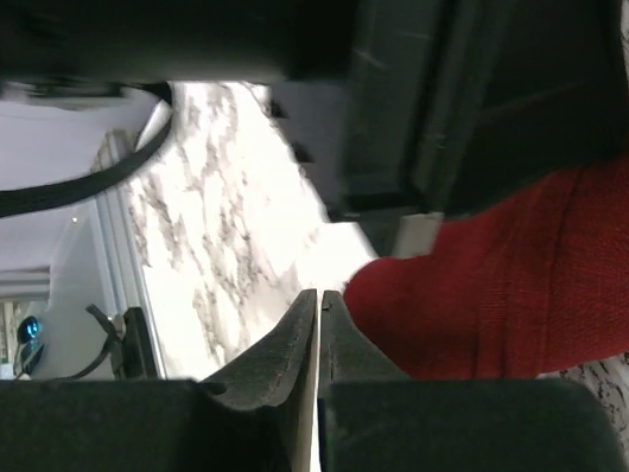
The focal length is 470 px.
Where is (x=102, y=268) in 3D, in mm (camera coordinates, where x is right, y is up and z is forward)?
(-224, -35, 503)

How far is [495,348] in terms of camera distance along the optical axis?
14.0 cm

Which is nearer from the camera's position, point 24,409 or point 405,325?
point 24,409

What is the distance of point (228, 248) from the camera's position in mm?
317

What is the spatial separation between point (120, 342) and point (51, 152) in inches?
8.60

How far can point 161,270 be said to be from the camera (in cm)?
39.7

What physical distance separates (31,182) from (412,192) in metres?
0.558

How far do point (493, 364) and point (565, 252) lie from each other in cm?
4.1

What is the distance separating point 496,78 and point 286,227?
0.620 feet

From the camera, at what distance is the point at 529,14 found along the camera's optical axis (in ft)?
0.283

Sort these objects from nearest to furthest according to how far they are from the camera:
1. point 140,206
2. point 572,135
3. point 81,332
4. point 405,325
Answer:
point 572,135, point 405,325, point 140,206, point 81,332

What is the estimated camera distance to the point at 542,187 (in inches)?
5.25

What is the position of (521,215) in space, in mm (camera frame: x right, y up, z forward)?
(63, 6, 138)

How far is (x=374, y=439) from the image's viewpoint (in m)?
0.031

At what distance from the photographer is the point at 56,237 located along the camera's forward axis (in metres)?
0.624

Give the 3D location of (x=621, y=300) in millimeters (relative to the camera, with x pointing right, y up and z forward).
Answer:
(81, -17, 117)

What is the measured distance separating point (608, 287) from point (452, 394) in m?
0.110

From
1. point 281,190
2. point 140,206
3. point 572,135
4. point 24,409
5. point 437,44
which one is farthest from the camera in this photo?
point 140,206

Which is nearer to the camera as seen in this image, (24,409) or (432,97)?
(24,409)

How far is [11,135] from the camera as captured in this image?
0.459m

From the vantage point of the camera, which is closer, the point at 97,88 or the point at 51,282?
the point at 97,88

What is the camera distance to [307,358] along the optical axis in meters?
0.092

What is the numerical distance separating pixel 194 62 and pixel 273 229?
8.36 inches
